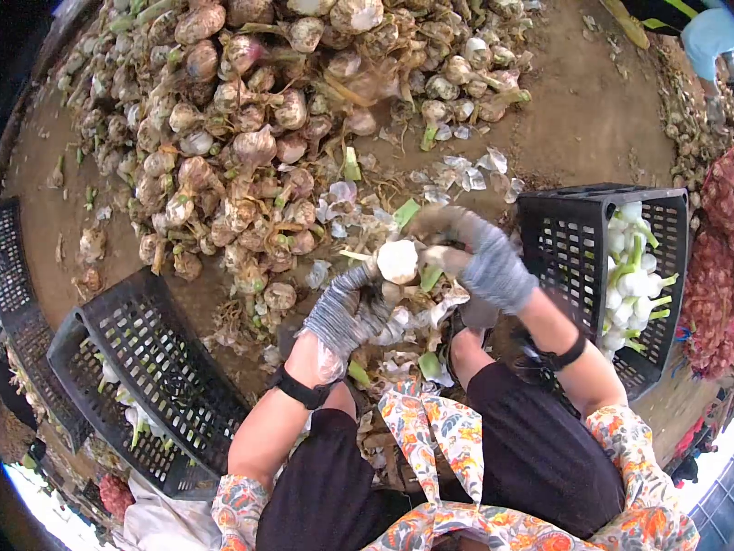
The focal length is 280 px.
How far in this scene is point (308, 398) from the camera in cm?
29.1

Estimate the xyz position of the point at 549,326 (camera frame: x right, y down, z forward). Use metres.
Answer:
(0.192, 0.054, 0.250)

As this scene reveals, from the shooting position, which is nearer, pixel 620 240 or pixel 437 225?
pixel 437 225

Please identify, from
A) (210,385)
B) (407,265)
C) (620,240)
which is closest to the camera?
(407,265)

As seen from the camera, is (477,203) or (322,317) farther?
(477,203)

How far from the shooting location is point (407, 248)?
278 mm

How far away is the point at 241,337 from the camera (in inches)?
20.31

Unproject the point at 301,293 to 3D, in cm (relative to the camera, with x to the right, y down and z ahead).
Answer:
(-11.8, 3.2, 49.6)

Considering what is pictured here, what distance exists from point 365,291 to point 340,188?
0.199m

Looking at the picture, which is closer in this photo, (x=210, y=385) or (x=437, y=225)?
(x=437, y=225)

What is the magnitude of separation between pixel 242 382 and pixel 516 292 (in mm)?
568

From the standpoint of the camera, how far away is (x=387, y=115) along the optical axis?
41.4cm

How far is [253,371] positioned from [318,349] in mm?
342

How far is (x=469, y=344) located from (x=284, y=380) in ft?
1.010

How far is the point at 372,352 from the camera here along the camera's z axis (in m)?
0.535

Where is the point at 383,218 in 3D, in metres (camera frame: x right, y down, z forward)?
(0.027, -0.094, 0.464)

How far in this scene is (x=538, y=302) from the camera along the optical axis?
0.248 meters

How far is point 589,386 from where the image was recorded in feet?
0.827

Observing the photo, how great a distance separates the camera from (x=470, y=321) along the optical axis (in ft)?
1.539

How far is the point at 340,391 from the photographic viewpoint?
1.524ft

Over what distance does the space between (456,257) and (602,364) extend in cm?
23.6

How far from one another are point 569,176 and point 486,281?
17.02 inches

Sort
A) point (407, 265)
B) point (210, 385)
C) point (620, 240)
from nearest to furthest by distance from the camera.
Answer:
point (407, 265) < point (620, 240) < point (210, 385)
